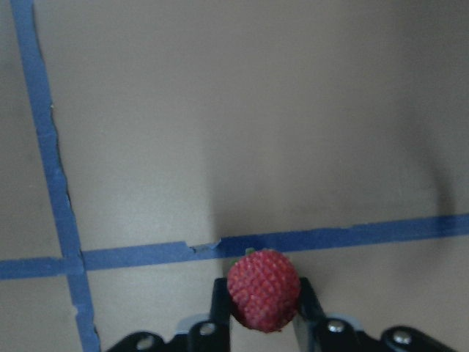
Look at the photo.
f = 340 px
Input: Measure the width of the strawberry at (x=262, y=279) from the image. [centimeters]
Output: 3 centimeters.
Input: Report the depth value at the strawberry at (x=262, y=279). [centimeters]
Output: 13 centimeters.
